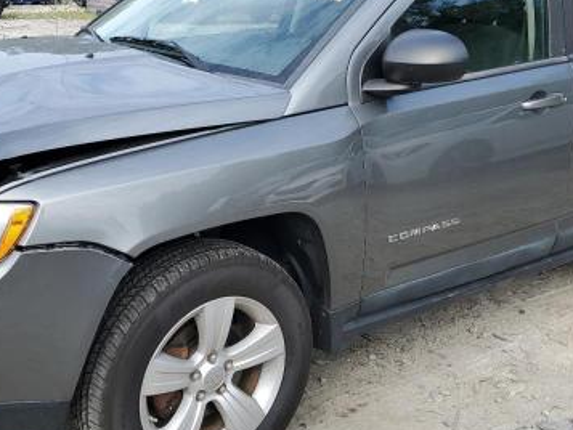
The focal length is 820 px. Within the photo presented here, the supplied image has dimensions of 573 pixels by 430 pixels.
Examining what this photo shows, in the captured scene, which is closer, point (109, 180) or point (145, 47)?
point (109, 180)

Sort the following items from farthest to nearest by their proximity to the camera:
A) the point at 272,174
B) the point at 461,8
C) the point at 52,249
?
1. the point at 461,8
2. the point at 272,174
3. the point at 52,249

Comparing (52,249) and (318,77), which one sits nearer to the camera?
(52,249)

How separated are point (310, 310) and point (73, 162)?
107 cm

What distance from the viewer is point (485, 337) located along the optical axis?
3815 millimetres

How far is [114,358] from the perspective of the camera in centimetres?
229

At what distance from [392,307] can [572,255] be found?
3.90ft

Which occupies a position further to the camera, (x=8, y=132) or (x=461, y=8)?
(x=461, y=8)

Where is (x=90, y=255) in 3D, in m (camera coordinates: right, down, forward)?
(-0.53, 0.11, 2.19)

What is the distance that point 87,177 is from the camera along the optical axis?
2.19 meters

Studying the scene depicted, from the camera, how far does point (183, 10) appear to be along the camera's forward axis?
3.38 meters

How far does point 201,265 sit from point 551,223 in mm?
1814

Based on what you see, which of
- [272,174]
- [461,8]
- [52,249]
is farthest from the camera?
[461,8]

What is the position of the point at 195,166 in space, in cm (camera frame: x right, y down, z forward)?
(-27, -14, 236)

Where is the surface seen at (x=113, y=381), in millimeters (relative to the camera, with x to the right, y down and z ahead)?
(-490, 469, 2308)

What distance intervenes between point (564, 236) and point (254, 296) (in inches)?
69.3

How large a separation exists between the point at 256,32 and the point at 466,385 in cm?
166

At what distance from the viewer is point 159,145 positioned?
2346 mm

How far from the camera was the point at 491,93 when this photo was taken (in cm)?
314

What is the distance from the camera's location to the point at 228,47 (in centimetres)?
297

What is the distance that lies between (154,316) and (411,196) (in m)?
1.06

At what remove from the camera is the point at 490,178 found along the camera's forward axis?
316cm

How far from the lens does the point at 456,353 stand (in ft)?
12.0
